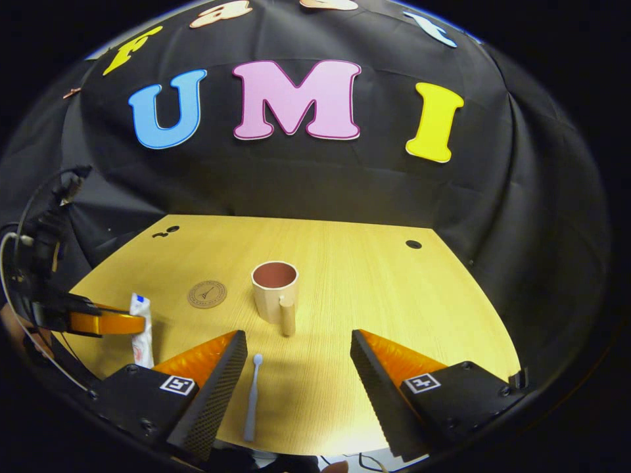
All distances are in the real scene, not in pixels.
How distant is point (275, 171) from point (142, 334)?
0.60 meters

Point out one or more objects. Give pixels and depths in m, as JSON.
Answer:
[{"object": "pale toothbrush", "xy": [252, 396], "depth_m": 0.192}, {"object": "desktop", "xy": [374, 289], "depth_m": 0.416}, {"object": "beige cup", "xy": [274, 291], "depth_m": 0.289}]

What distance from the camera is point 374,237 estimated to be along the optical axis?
65.1 cm

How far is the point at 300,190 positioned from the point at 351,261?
32.1 cm

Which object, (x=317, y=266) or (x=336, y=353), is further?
(x=317, y=266)

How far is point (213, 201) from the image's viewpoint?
0.70 meters

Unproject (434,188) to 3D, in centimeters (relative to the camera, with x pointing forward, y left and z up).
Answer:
(63.5, -41.7, 19.1)

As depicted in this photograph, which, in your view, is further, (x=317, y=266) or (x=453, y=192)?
(x=453, y=192)

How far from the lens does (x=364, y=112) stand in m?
0.50

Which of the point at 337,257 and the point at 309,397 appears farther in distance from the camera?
the point at 337,257

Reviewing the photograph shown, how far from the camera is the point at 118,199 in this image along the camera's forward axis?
2.043 ft

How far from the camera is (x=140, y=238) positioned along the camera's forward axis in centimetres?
60.1

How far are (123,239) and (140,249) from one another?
15.08 inches

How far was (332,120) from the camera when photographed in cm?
51.8

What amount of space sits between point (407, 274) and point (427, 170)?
1.313 ft

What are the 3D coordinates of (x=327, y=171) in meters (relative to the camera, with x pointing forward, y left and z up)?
(0.628, -0.039, 0.229)

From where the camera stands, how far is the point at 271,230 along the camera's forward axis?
671 mm

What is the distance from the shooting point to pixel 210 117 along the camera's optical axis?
48.8 centimetres
